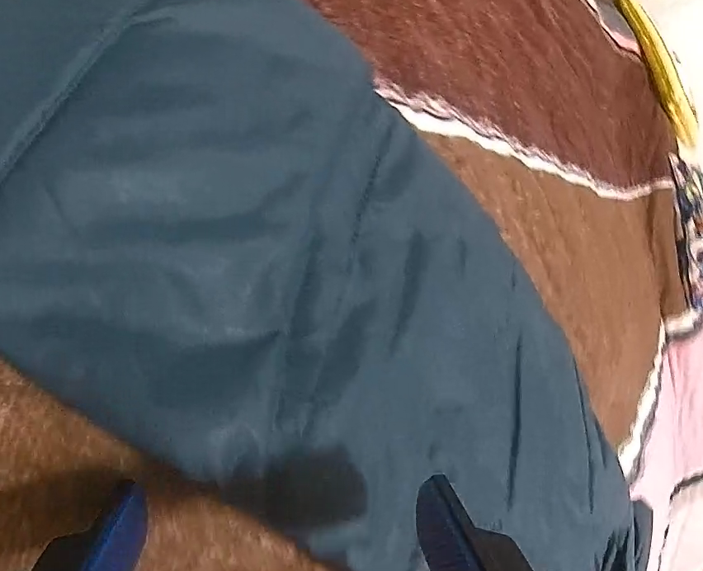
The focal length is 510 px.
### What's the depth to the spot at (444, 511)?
9.6 cm.

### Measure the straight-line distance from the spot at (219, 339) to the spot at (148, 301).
1.9 cm.

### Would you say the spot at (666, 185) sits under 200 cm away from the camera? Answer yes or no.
Yes.

